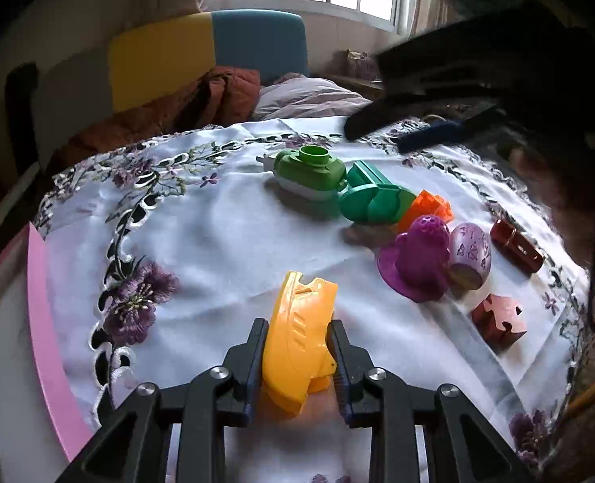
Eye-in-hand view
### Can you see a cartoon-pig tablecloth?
no

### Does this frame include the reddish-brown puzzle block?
yes

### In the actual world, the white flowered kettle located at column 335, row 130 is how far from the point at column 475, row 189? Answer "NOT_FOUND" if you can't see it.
NOT_FOUND

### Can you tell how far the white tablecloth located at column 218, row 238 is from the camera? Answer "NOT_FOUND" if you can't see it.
approx. 17.0cm

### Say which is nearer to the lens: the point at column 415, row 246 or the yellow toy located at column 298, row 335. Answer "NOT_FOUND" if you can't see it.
the yellow toy located at column 298, row 335

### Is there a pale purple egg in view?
yes

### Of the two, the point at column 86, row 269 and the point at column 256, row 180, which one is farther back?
the point at column 256, row 180

